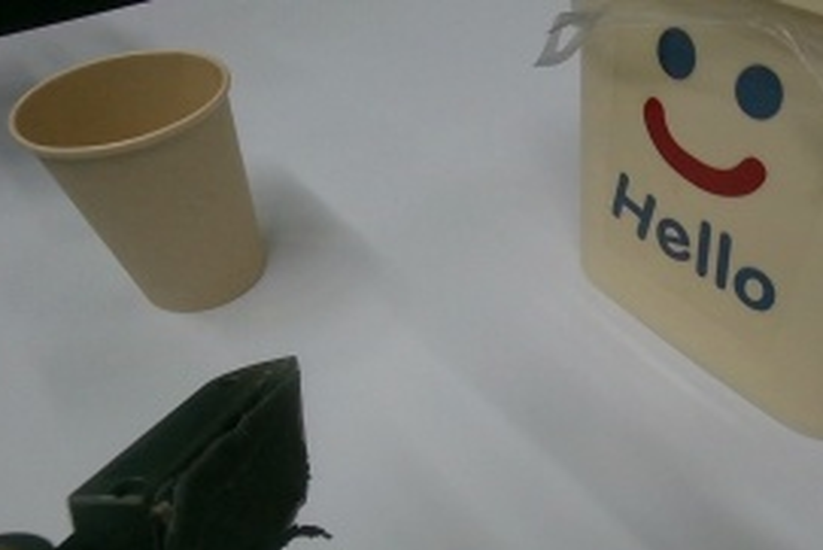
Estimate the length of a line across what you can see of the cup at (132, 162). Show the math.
Physical span ~ 9.7 cm
Endpoints: (111, 60), (163, 307)
Span in the image = sqrt((163 - 111)**2 + (307 - 60)**2) = 252 px
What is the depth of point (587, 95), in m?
0.222
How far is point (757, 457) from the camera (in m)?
0.221
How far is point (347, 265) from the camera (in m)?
0.295
